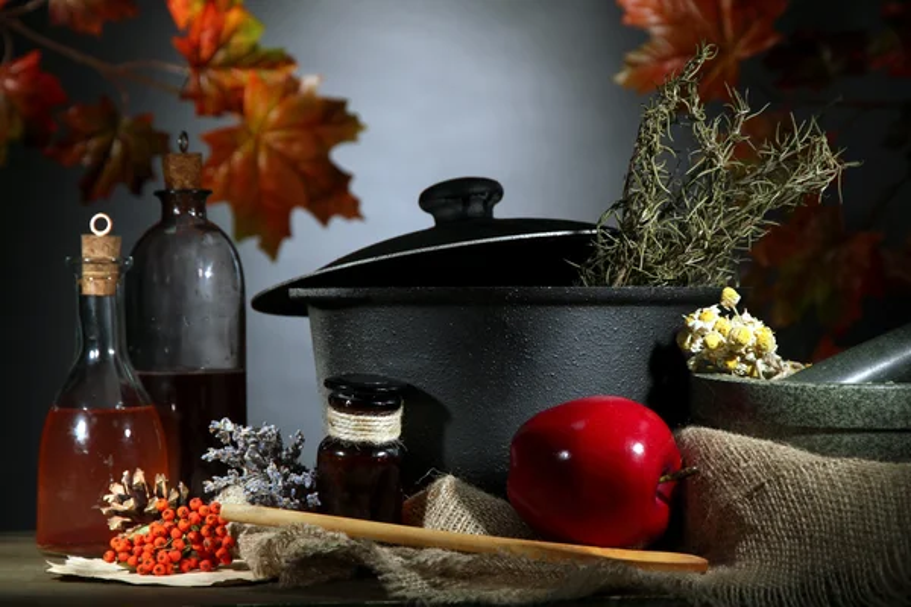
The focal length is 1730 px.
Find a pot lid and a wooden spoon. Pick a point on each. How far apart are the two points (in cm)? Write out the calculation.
Pot lid: pixel (453, 251), depth ≈ 87.5 cm
Wooden spoon: pixel (463, 540), depth ≈ 80.6 cm
Difference in the image plane ≈ 13.7 cm
Depth difference = 87.5 - 80.6 = 6.9 cm
Distance = √(difference in the image plane² + depth difference²) = √(13.7² + 6.9²) = 15.3 cm
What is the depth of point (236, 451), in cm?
89.5
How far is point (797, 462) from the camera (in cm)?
80.1
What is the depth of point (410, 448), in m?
0.89
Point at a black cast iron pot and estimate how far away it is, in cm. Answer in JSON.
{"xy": [486, 328], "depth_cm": 86.7}
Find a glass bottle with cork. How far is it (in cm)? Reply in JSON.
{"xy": [187, 320], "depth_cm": 106.8}
